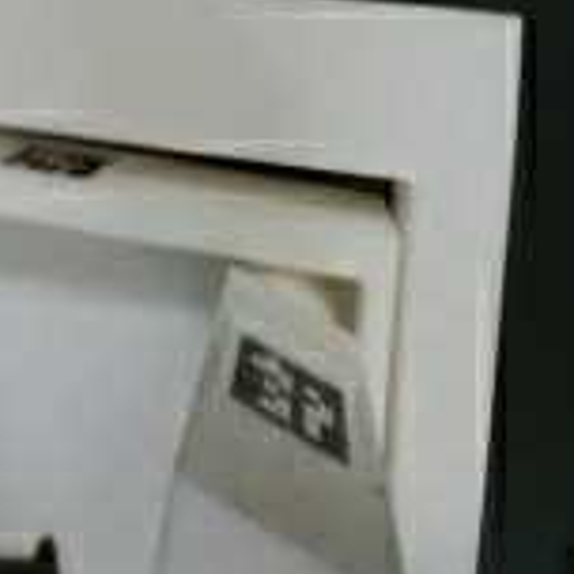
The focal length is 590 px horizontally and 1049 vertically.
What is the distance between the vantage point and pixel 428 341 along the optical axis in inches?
5.23

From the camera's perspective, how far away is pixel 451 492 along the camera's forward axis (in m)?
0.137

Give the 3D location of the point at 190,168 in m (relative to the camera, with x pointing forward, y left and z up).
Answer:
(0.137, 0.022, 0.016)

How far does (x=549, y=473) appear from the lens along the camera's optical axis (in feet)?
0.546

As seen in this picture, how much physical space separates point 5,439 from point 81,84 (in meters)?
0.073

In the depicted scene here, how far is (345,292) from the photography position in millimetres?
138

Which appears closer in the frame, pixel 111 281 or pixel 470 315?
pixel 470 315

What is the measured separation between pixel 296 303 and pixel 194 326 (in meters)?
0.039

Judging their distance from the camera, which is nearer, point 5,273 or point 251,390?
point 251,390

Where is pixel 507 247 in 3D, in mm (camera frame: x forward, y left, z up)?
(159, -58, 6)

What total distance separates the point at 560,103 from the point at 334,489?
9.9 centimetres

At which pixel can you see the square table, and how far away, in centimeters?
(183, 96), 12.7 centimeters

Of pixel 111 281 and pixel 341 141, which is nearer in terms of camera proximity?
pixel 341 141

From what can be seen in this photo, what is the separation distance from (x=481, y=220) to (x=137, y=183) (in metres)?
0.075

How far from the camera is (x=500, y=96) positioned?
0.414 ft

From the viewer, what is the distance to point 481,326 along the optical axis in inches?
5.21

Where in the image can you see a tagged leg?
[288,436]

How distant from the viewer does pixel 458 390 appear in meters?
0.134

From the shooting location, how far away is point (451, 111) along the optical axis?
4.98 inches
